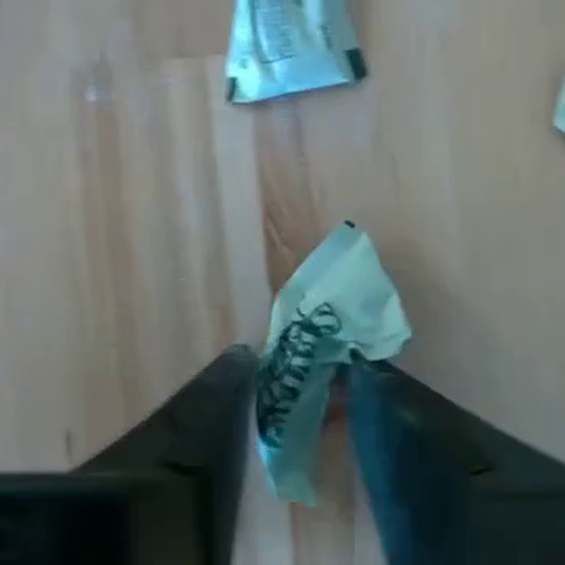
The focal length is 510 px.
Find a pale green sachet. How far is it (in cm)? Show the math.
Location: (339, 316)
Edge pixels: (262, 459), (377, 256)
Size in the image = √((377 - 262)² + (459 - 256)²) = 233 px
Real size ≈ 4.4 cm
Distance = focal length × real size / size in the image = 510 × 4.4 / 233 = 9.6 cm
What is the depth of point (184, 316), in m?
0.107
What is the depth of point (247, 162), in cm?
11.0
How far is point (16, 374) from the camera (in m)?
0.104
